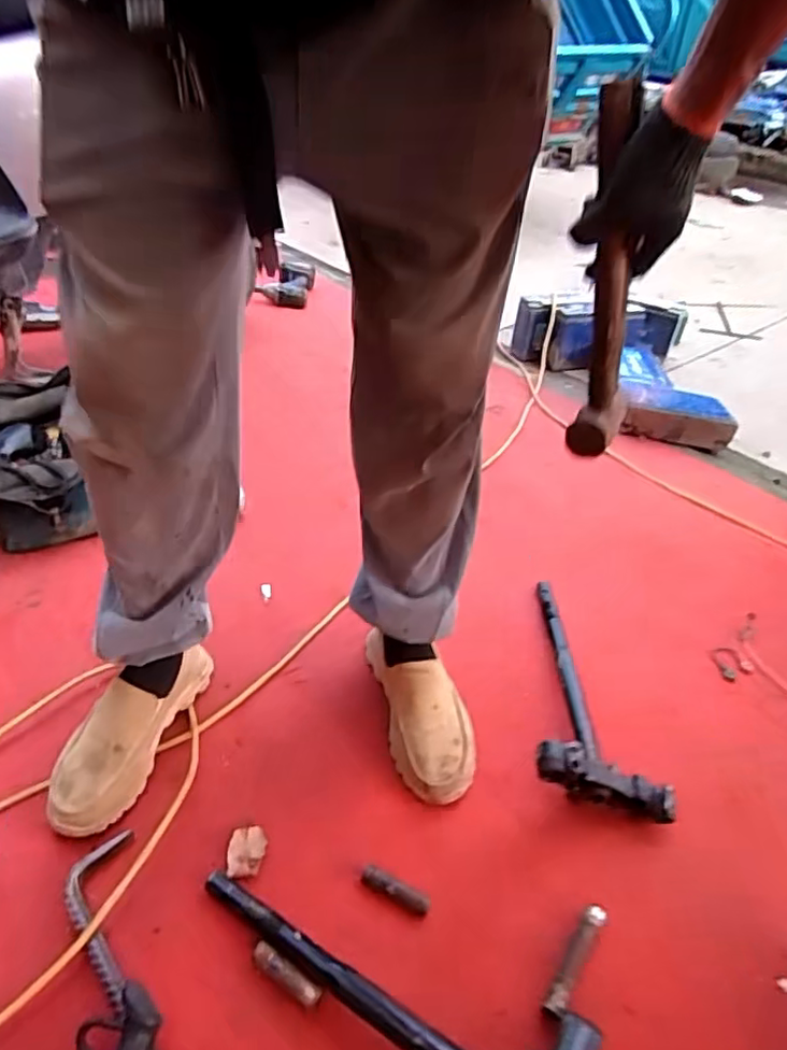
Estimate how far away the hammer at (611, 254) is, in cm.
62.5
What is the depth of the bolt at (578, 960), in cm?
66.6
